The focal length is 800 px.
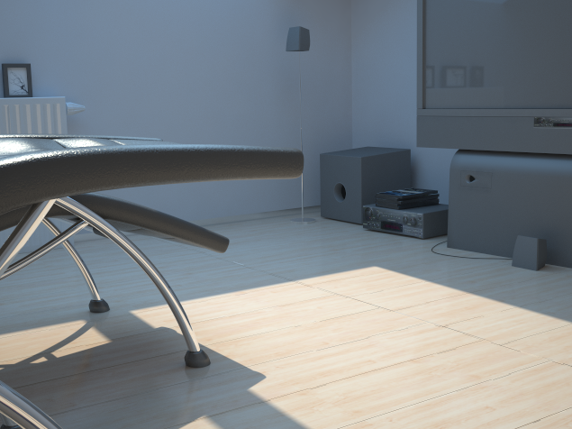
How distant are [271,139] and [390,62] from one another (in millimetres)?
898

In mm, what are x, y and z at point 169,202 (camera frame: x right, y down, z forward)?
(-689, -72, 4719)

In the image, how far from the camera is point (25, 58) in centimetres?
414

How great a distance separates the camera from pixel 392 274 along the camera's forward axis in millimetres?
3478

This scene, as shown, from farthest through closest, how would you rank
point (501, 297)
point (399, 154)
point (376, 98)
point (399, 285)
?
point (376, 98) → point (399, 154) → point (399, 285) → point (501, 297)

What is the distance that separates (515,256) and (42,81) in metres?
2.56

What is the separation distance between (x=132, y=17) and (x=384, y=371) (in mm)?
2909

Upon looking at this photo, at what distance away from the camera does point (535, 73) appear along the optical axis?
3.62 metres

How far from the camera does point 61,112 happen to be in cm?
416

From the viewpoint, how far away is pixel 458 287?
10.6 feet

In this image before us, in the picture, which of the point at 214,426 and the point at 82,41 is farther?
the point at 82,41

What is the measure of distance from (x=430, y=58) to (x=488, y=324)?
1783 mm

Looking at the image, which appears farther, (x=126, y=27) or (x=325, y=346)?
(x=126, y=27)

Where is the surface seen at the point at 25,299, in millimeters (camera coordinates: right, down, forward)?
(-1038, 339, 3167)

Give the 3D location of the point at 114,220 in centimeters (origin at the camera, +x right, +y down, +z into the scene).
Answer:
(-48, 2, 222)

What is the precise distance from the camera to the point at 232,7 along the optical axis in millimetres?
4818

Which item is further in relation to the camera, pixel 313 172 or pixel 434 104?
pixel 313 172

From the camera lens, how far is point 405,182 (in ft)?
16.1

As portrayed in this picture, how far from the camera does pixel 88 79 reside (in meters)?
4.35

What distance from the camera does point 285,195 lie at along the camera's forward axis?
519 centimetres

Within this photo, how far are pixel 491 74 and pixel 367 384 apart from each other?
2111 mm

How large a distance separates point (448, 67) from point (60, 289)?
2143 millimetres

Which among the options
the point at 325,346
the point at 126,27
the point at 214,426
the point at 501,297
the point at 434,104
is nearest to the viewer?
the point at 214,426
